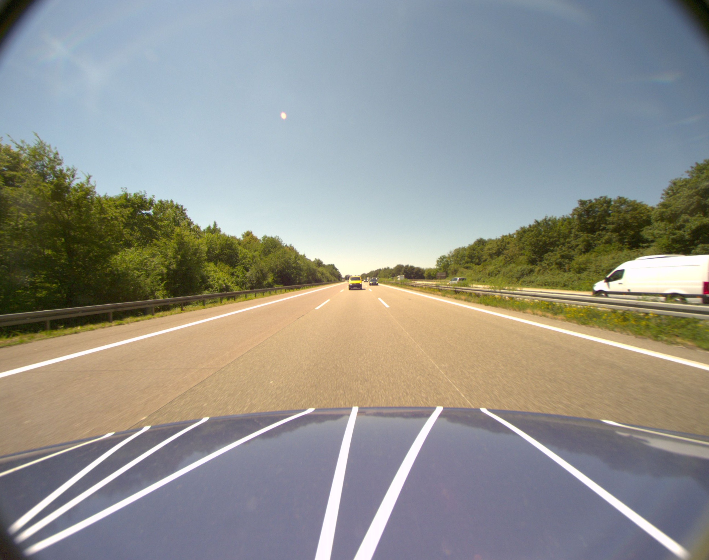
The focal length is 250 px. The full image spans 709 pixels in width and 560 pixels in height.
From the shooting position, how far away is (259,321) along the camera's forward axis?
10.4 meters

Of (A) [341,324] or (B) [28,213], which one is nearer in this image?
(A) [341,324]

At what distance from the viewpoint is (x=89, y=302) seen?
477 inches

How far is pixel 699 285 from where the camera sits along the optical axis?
11.3 m

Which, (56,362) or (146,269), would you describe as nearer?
(56,362)

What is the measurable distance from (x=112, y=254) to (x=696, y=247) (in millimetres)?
46965

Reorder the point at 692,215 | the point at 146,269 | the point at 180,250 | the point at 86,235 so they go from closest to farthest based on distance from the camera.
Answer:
the point at 86,235 < the point at 146,269 < the point at 180,250 < the point at 692,215

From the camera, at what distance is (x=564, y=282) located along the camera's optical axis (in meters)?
34.6

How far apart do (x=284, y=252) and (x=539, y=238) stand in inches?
1875

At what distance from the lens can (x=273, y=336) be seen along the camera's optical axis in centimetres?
744

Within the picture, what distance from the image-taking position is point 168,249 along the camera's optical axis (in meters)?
19.9

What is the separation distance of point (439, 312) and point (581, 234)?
43575mm

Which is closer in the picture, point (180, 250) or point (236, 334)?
point (236, 334)

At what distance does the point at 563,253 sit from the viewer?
127ft

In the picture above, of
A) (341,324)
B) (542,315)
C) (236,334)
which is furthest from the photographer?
(542,315)

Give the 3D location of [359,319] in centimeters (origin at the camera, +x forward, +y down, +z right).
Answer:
(993, 147, 14)

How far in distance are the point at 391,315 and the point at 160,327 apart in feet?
29.8

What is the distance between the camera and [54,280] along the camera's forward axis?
11367mm

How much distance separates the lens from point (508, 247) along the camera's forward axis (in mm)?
62671

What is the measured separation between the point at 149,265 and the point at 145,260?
33.7 inches

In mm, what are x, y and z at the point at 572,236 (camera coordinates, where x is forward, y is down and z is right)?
(44124, -8180, 38365)

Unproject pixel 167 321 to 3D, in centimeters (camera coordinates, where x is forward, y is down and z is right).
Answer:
(1082, 168, -820)

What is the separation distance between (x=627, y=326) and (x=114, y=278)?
74.9 ft
